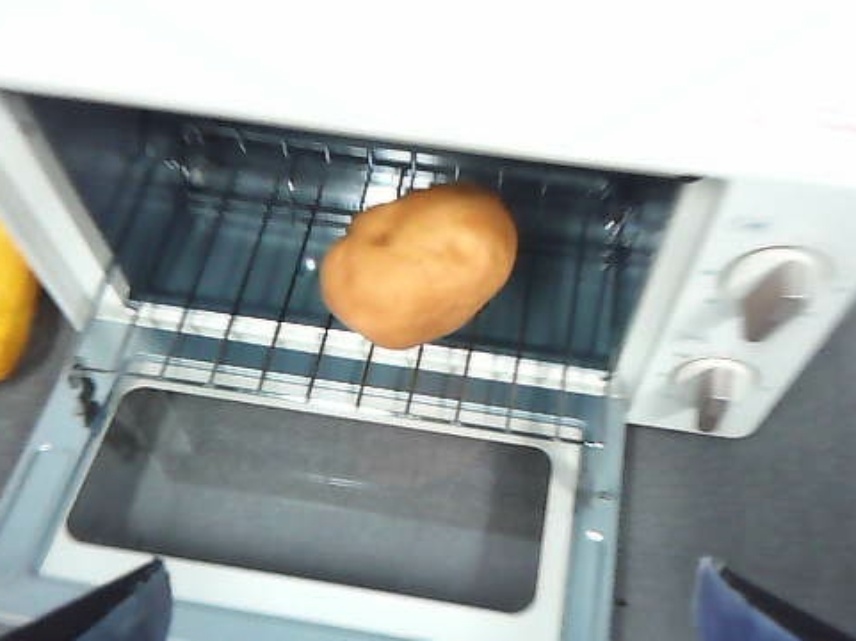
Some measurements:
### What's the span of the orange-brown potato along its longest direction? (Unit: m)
0.090 m

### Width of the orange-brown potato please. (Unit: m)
0.063 m

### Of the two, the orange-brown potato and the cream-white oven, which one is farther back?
the orange-brown potato

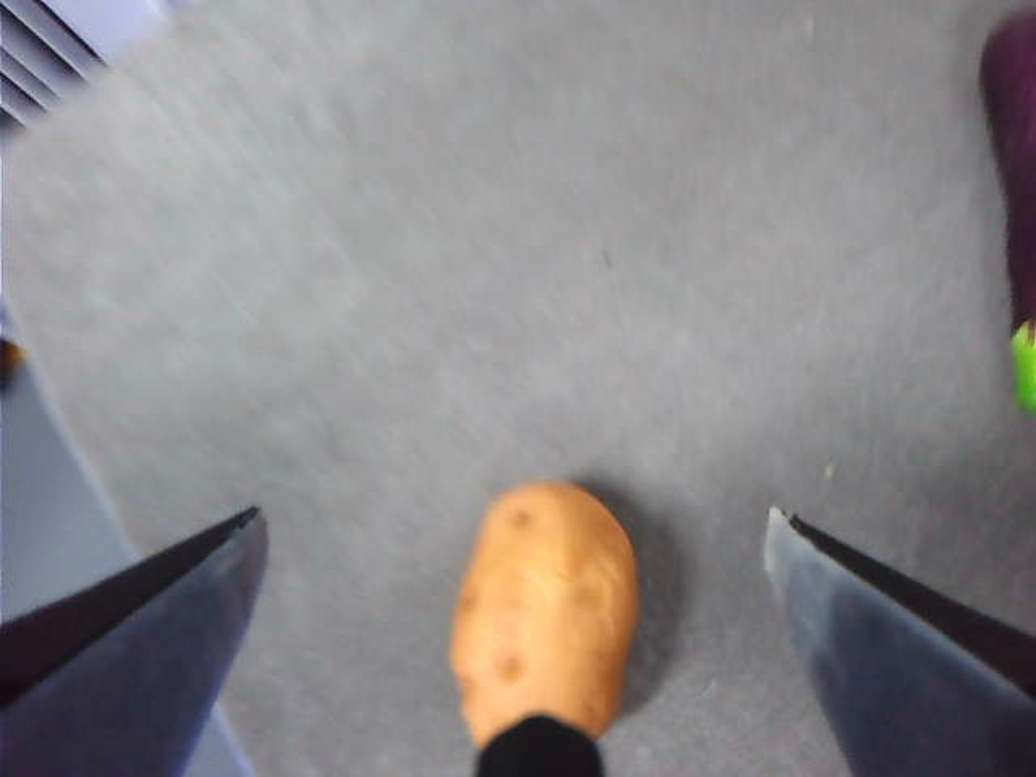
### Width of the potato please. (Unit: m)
0.058 m

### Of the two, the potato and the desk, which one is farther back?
the desk

